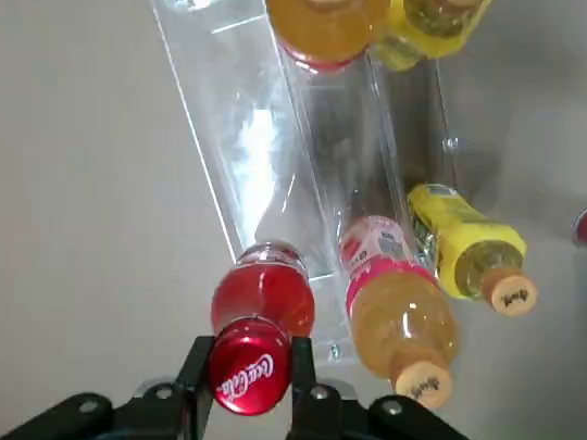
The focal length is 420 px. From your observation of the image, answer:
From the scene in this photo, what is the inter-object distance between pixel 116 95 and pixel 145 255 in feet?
0.65

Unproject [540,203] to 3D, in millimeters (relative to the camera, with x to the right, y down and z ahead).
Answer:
(277, -18, 481)

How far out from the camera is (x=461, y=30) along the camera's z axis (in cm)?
27.2

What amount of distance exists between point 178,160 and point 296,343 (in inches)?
15.60

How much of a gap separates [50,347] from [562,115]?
70.5 cm

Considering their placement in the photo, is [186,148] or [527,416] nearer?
[186,148]

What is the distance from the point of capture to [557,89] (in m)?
0.45

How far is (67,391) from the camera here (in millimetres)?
601

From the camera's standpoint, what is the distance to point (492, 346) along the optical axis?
534mm

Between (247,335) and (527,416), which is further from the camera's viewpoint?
(527,416)

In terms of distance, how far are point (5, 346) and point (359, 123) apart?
578mm

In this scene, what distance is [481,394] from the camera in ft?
1.82

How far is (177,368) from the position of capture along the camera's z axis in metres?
0.58

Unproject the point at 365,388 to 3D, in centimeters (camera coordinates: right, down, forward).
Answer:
(9.6, 22.5, 56.4)

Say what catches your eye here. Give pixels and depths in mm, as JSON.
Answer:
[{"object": "held cola bottle", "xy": [255, 319], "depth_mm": 138}]

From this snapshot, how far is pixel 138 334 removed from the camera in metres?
0.56

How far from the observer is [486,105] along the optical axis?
0.46 m
